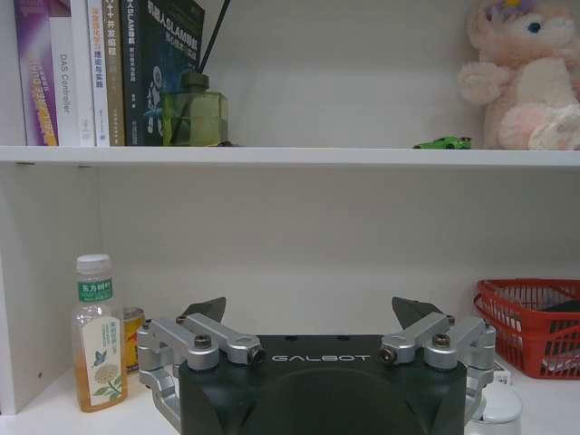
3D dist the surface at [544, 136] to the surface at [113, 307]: 61.5 cm
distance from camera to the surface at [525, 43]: 55.2 cm
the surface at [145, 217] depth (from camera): 67.1 cm
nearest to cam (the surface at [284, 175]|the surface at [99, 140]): the surface at [99, 140]
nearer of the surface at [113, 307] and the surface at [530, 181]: the surface at [113, 307]
